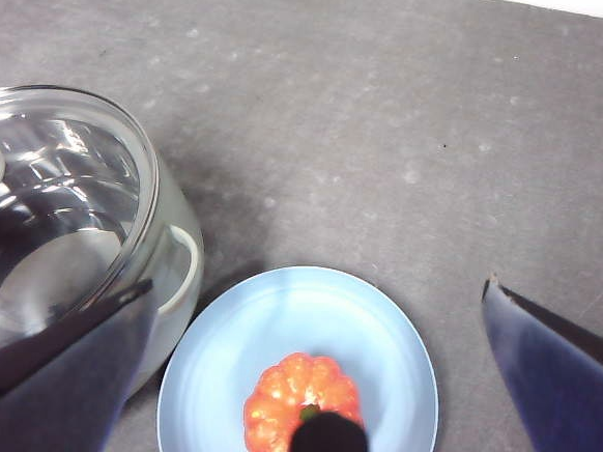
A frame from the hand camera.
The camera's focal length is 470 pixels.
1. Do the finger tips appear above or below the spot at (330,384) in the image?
above
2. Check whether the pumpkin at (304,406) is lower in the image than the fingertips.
yes
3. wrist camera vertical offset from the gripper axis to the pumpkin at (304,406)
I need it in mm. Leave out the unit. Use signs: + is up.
-157
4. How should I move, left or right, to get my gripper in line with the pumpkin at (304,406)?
left
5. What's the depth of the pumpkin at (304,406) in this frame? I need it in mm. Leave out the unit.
298
